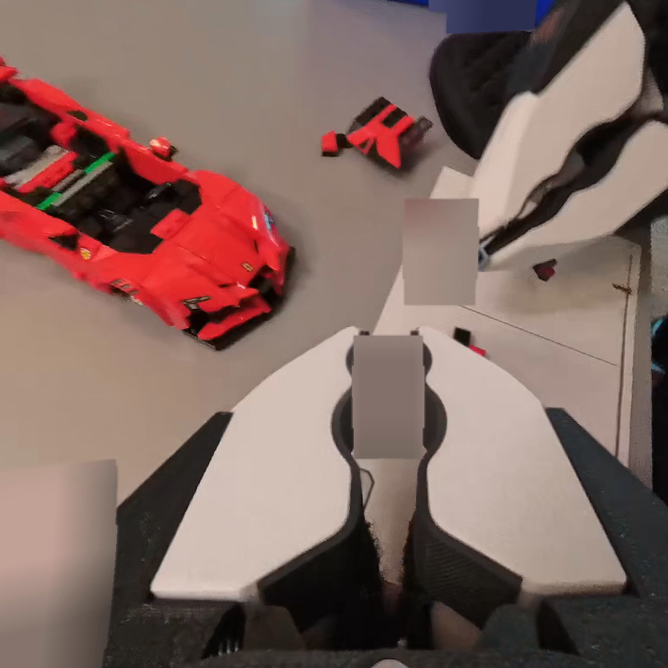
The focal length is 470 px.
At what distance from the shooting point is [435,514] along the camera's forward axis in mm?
70

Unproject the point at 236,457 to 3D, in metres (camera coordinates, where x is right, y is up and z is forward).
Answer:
(-0.017, -0.023, 0.086)

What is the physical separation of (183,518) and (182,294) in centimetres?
12.9

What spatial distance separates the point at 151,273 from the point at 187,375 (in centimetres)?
4.2

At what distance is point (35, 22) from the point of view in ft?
1.01

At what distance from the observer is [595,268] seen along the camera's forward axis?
0.817ft

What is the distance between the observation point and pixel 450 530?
0.07m

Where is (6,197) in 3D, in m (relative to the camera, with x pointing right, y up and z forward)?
(-0.125, 0.051, 0.204)

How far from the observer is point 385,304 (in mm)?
225

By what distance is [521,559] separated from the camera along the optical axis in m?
0.06

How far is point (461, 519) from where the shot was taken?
2.72 inches

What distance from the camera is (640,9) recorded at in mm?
152

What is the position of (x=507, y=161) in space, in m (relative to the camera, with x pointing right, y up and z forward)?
(0.062, 0.060, 0.164)

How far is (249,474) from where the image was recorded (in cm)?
8.2
